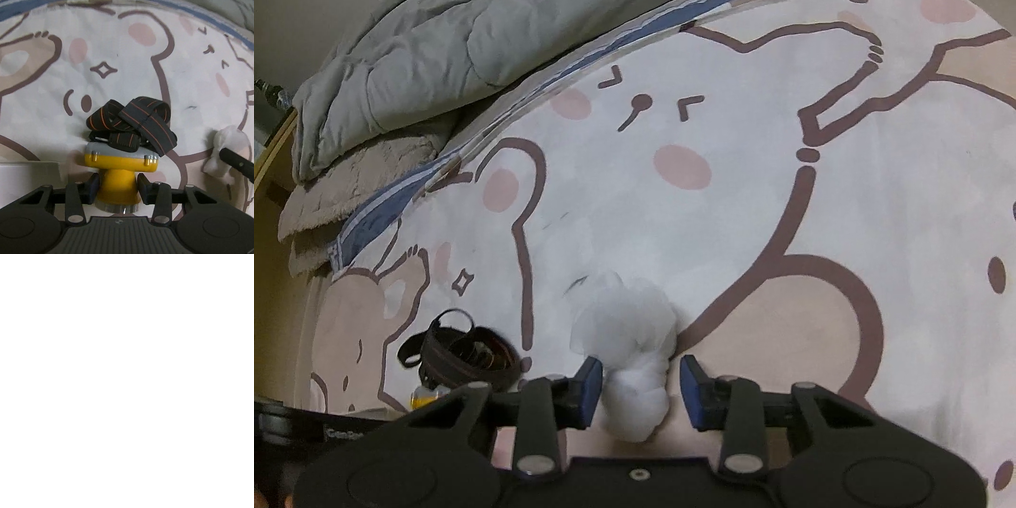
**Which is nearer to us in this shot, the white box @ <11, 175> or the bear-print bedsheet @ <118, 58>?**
the white box

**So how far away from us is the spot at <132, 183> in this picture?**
0.12 metres

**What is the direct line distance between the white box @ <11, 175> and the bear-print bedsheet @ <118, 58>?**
0.24 metres

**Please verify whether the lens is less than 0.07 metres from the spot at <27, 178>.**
no

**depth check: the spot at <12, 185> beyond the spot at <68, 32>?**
no

